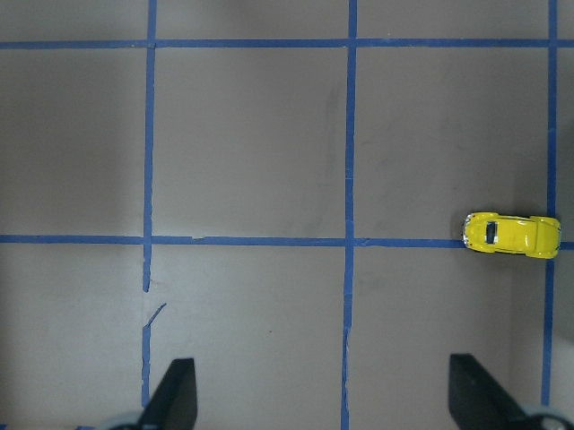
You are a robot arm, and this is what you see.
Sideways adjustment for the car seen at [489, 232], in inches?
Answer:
8.5 in to the right
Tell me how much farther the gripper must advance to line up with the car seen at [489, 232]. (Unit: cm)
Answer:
about 31.4 cm
